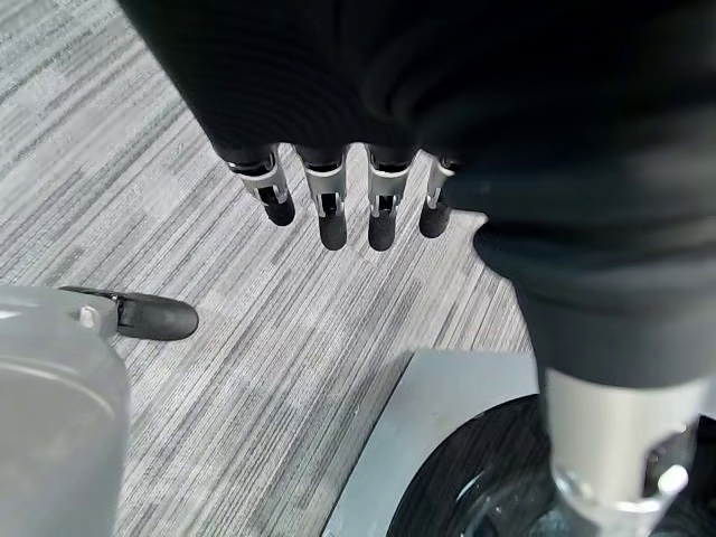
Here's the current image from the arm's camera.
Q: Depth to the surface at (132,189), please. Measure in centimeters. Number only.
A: 51.8
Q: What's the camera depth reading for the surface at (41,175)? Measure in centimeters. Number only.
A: 47.5
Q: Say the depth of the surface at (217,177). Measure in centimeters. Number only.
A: 56.8
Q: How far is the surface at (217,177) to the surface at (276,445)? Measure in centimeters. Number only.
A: 45.1
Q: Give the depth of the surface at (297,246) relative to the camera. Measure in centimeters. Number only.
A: 61.9
